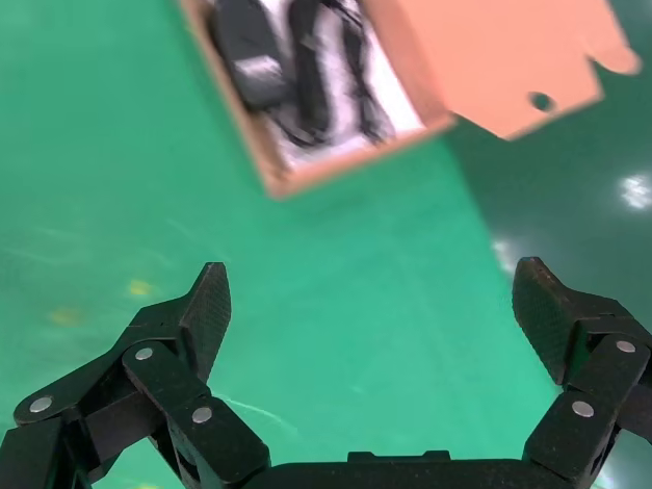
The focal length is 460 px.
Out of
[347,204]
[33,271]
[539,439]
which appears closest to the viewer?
[539,439]

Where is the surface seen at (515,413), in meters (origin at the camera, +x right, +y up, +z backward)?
(0.204, -0.182, -0.477)

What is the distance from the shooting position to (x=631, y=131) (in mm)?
598

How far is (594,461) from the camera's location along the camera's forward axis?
7.2 cm

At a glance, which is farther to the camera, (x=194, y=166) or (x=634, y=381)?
(x=194, y=166)

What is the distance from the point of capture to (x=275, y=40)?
1.309 ft

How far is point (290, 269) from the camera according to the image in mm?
408

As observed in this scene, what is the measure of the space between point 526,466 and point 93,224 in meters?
0.359

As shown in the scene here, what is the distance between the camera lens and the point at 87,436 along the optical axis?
9.1 cm

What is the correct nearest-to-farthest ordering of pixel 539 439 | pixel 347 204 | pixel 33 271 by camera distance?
pixel 539 439, pixel 33 271, pixel 347 204

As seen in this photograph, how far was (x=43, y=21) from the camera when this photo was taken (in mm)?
363

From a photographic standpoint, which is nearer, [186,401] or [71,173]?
[186,401]

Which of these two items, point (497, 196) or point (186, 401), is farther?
point (497, 196)

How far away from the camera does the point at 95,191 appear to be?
35.8cm

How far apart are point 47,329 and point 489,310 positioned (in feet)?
1.339

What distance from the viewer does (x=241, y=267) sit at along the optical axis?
1.287ft

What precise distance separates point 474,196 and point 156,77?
13.32 inches

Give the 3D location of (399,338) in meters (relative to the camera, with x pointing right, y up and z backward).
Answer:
(0.072, -0.092, -0.441)

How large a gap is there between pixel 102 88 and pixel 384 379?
35.1 centimetres

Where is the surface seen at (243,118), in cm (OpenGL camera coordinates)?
(-7.1, 10.9, -39.5)

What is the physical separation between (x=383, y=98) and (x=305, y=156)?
4.18 inches

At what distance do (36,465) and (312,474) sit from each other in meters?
0.045

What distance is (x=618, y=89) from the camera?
600mm
